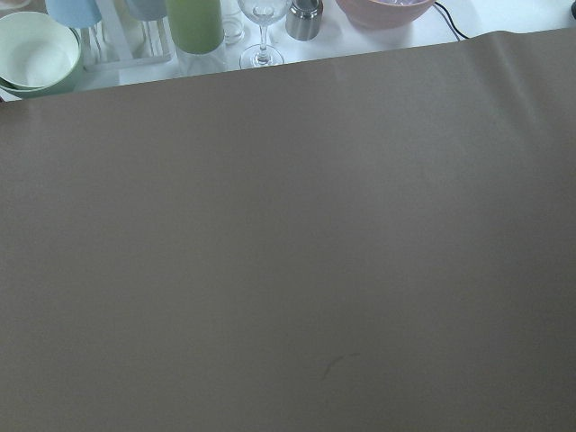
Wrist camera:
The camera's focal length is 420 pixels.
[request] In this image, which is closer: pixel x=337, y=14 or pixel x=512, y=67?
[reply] pixel x=512, y=67
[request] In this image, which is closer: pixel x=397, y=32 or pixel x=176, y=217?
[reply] pixel x=176, y=217
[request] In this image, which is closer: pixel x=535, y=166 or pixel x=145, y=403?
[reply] pixel x=145, y=403
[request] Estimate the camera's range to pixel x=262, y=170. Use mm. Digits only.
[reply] 499
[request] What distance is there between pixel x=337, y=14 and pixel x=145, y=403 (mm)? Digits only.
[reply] 644
